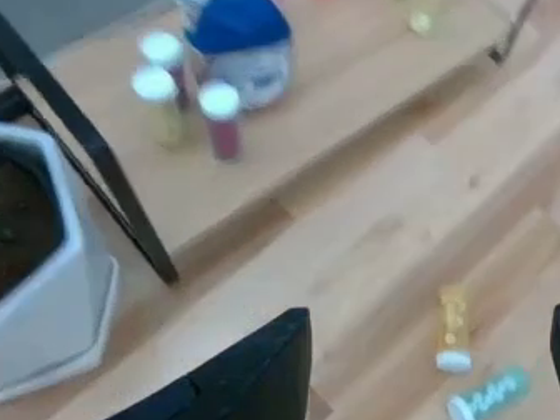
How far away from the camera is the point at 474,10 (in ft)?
1.712

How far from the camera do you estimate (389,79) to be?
47.9cm

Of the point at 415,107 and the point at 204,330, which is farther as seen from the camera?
the point at 415,107

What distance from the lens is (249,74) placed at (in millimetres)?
412

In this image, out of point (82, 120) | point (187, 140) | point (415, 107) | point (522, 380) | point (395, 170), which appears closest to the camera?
point (82, 120)

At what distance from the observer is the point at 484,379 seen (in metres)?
0.395

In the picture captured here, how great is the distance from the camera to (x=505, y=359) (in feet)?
1.319

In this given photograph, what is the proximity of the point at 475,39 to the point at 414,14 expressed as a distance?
0.064 m

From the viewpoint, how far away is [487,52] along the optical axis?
558mm

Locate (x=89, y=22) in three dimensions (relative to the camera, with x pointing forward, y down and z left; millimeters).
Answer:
(1718, -542, 537)

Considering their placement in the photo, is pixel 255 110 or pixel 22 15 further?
pixel 22 15

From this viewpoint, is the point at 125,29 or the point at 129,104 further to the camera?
the point at 125,29

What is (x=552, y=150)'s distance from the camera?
1.635 feet

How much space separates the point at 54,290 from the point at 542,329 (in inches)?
13.92

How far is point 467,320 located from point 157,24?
0.366 meters

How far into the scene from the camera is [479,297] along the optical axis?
427 mm

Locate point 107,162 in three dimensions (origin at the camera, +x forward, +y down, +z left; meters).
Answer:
(0.286, -0.023, 0.082)

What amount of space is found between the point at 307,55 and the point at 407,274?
0.212m

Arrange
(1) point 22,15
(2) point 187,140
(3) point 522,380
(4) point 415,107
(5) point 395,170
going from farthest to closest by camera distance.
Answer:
(1) point 22,15
(4) point 415,107
(5) point 395,170
(2) point 187,140
(3) point 522,380

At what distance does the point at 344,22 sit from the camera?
0.509 meters

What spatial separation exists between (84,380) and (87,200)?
0.142m

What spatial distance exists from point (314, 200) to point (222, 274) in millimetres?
100

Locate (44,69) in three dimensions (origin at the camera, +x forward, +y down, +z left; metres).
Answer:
(0.300, -0.070, 0.115)
